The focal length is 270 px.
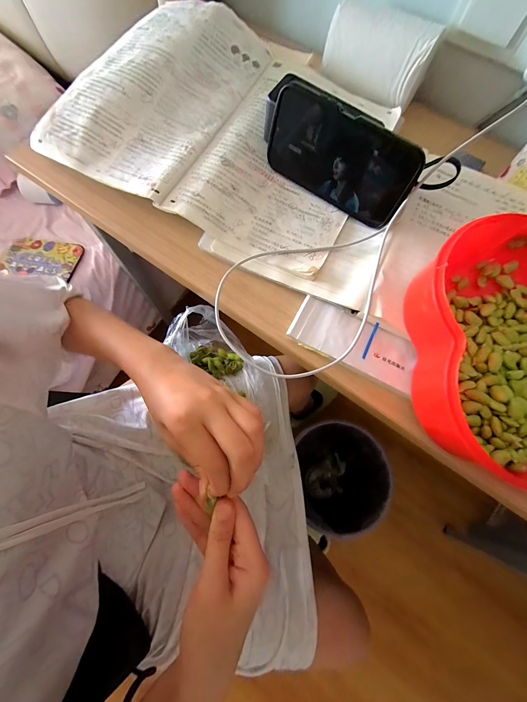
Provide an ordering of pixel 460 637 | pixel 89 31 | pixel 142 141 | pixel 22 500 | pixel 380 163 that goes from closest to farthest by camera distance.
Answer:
pixel 22 500
pixel 380 163
pixel 142 141
pixel 89 31
pixel 460 637

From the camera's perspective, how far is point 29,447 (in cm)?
25.4

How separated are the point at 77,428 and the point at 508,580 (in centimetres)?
127.8

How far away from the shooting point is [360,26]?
343 mm

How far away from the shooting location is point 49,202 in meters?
0.648

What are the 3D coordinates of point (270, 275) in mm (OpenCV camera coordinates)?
(8, -86, 308)

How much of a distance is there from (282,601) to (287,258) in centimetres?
48.4

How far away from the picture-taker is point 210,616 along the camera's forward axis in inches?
7.22

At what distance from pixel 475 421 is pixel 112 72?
57.1 cm

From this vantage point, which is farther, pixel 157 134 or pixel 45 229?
pixel 45 229

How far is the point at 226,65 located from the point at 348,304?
0.363 meters

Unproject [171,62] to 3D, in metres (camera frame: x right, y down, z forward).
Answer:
(-0.117, -0.367, 0.346)

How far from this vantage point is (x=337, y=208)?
327 millimetres

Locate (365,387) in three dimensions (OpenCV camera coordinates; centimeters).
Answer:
(10.6, 3.7, 28.2)

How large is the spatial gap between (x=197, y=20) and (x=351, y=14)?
19.7 cm

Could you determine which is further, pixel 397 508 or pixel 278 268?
pixel 397 508

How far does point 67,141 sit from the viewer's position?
330mm

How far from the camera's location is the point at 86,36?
571 millimetres

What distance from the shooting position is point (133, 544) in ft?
1.241

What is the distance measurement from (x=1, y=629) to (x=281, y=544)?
37.1cm

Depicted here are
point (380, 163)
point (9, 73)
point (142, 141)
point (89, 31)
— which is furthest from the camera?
point (9, 73)

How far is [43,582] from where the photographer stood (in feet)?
0.787

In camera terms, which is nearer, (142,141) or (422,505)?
(142,141)
